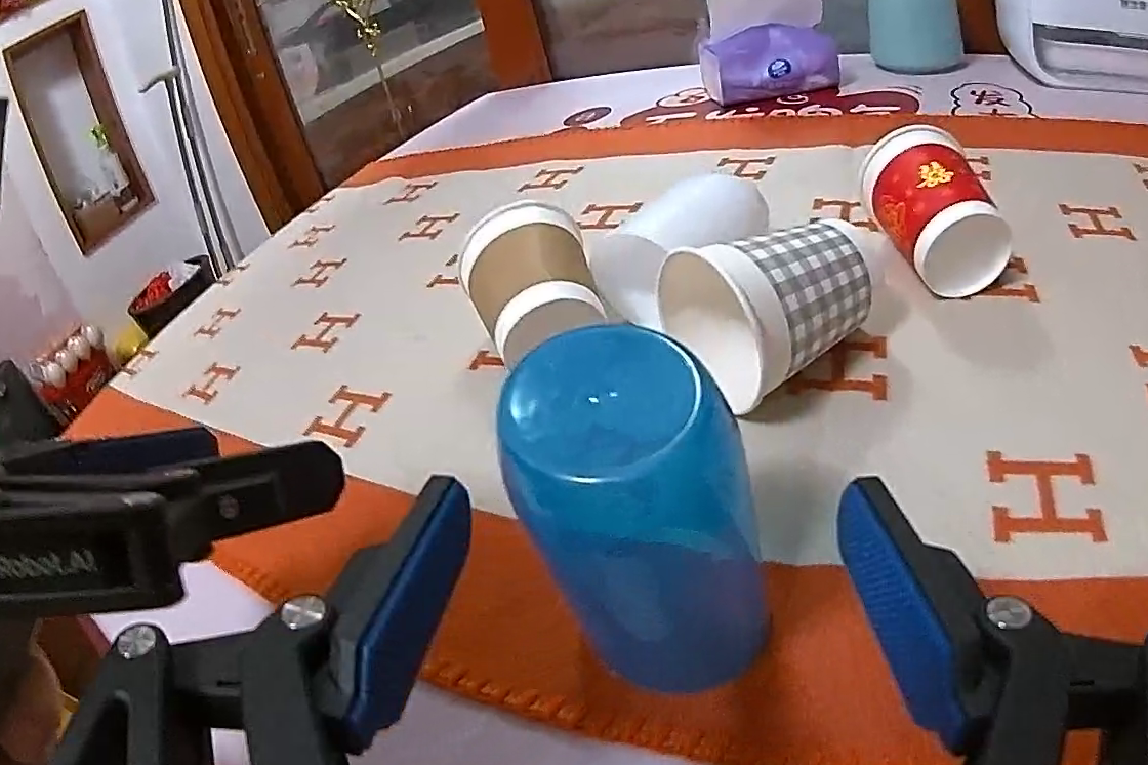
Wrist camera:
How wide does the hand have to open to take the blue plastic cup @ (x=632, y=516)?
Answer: around 5.2 cm
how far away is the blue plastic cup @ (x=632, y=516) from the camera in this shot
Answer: around 12.5 cm
